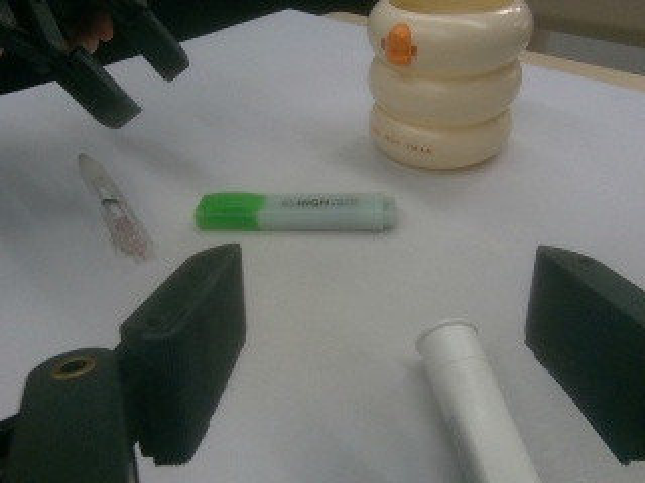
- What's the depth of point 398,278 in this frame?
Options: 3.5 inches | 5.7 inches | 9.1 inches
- 9.1 inches
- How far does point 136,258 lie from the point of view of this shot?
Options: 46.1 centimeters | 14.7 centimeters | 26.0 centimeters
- 26.0 centimeters
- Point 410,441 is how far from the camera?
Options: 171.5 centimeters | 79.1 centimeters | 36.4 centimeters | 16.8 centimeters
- 16.8 centimeters
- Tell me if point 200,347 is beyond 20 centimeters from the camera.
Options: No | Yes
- No
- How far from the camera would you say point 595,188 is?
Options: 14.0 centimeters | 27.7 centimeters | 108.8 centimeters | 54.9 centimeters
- 27.7 centimeters
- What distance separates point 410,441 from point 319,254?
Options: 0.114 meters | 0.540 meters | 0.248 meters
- 0.114 meters
